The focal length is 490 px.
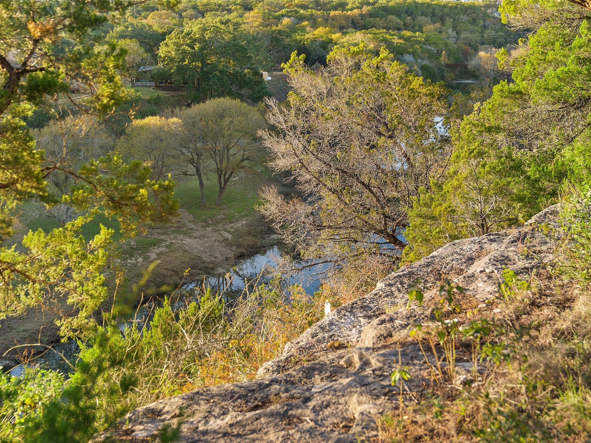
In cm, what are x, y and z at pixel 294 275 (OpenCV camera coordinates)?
(-4, 174, 1588)

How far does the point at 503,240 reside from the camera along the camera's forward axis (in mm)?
6668

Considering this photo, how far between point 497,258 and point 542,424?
2.98 metres

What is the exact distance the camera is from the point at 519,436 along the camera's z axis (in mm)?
2367

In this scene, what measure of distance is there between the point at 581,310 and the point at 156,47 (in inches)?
2045

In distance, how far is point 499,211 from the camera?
1061 centimetres

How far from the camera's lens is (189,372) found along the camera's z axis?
5836 mm

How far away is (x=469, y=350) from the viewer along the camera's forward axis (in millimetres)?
3641

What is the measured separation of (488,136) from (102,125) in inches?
786

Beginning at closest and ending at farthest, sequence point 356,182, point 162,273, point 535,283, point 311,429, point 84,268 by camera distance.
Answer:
point 311,429, point 535,283, point 84,268, point 356,182, point 162,273

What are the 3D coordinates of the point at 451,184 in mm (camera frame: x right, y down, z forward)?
(3630, -863, 11273)

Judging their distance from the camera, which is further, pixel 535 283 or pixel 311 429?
pixel 535 283

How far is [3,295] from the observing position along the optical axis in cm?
719

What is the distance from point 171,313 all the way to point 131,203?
166 cm

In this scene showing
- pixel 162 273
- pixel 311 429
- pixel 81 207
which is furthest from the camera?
pixel 162 273

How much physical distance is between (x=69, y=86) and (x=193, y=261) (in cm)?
1959

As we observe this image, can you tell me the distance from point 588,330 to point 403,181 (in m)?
11.4

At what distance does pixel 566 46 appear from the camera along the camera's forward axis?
34.9ft

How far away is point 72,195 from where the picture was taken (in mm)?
6563

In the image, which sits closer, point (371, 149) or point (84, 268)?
point (84, 268)

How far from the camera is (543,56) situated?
1094 cm

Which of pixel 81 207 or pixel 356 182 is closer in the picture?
pixel 81 207

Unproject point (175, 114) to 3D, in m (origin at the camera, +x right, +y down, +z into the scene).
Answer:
(-7.56, -6.76, 30.94)
